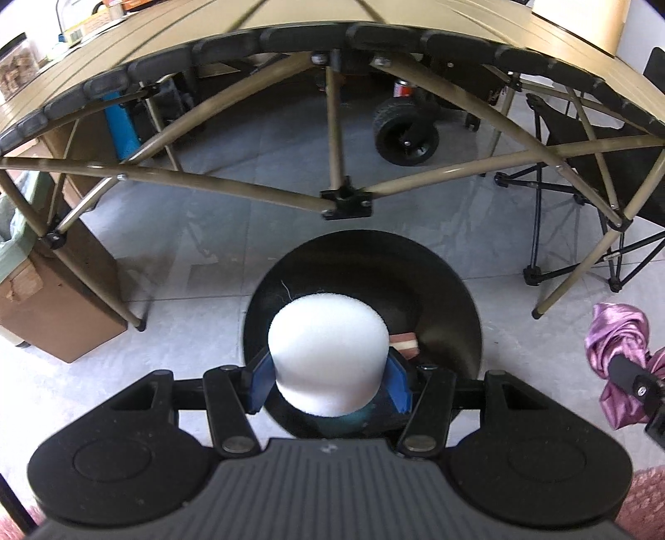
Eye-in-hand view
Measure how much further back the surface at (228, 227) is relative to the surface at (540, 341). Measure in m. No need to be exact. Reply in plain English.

Behind the surface at (540, 341), at a greater camera distance, sits the surface at (228, 227), by 0.16 m.

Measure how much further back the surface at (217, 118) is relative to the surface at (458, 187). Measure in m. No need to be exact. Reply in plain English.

Behind the surface at (458, 187), at a greater camera distance, sits the surface at (217, 118), by 0.21 m.

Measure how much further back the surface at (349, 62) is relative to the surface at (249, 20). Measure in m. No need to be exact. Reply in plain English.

Behind the surface at (249, 20), at a greater camera distance, sits the surface at (349, 62), by 0.06 m.

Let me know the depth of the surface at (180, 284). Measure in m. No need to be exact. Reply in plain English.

From where the picture was taken, the surface at (180, 284) is about 0.61 m away.

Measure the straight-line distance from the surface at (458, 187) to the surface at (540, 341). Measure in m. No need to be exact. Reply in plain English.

The vector from the surface at (458, 187) to the surface at (540, 341) has a length of 0.44 m.

